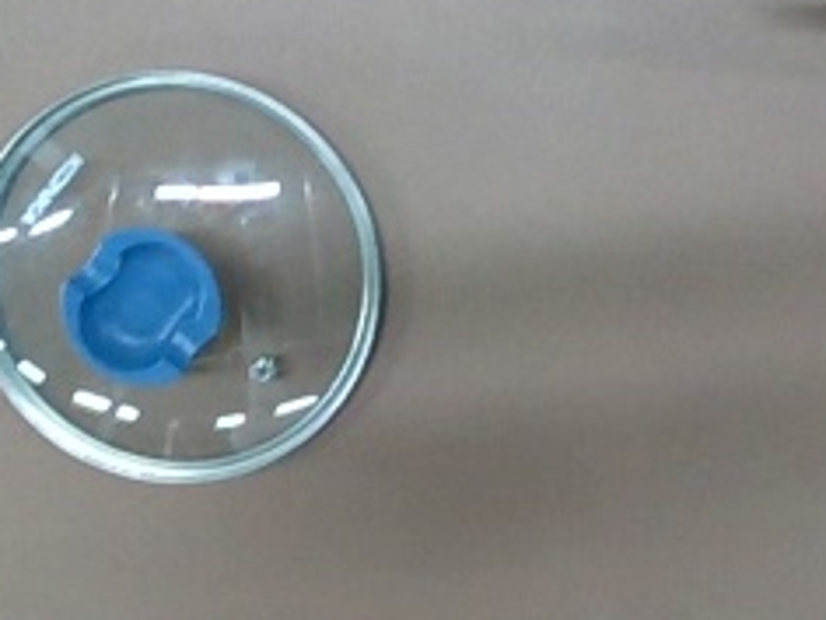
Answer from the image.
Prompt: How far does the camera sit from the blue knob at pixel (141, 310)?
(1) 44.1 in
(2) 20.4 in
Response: 2

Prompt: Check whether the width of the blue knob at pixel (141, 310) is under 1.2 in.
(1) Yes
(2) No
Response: 2

